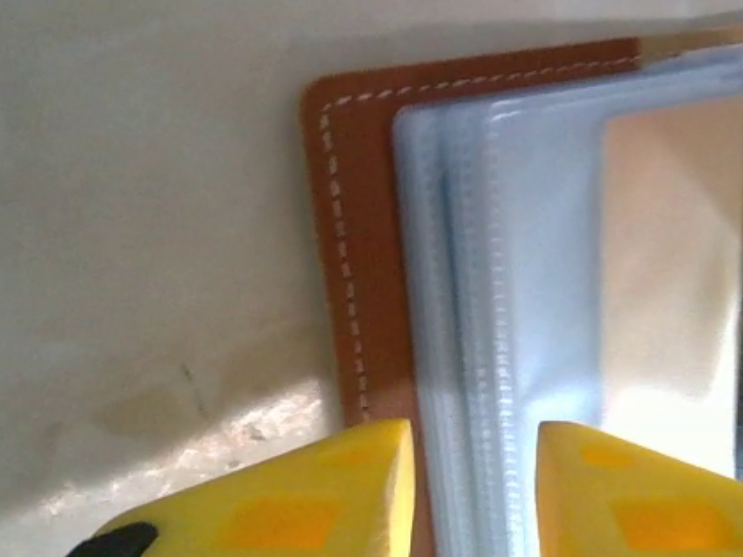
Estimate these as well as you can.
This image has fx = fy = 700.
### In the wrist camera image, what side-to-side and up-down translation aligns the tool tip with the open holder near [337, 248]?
0.8 inches left, 0.9 inches up

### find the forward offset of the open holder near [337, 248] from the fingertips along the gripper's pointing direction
0.6 inches

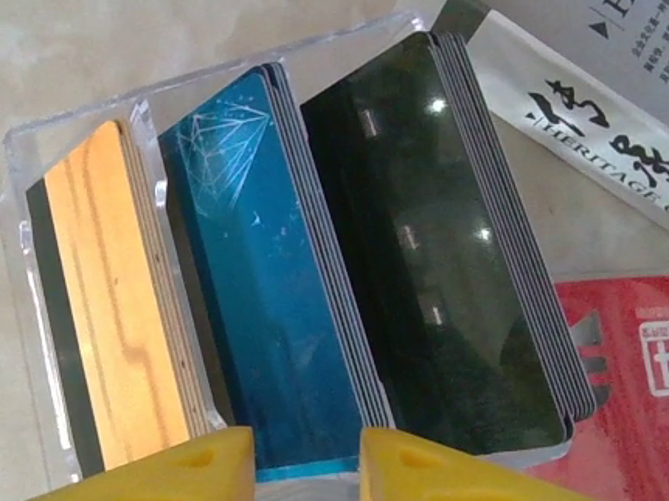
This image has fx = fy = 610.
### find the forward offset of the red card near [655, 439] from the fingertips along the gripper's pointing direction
2.6 inches

